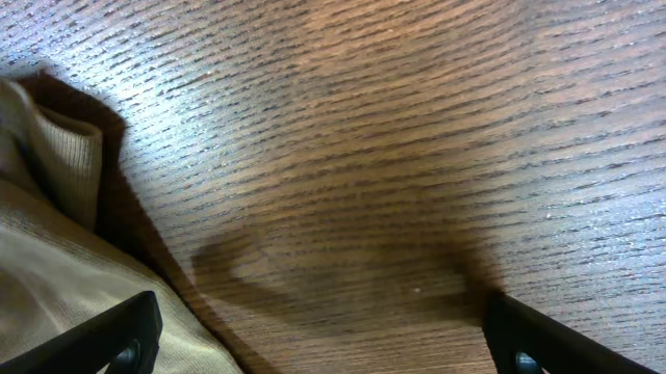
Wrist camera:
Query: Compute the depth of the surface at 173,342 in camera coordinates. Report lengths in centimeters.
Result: 11.2
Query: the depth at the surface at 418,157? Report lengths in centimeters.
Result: 8.1
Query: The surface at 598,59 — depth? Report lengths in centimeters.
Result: 6.8
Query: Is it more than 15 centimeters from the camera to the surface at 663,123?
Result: no
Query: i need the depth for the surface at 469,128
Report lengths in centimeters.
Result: 7.7
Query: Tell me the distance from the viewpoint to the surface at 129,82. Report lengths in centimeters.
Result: 8.4
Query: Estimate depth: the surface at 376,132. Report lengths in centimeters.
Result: 8.0
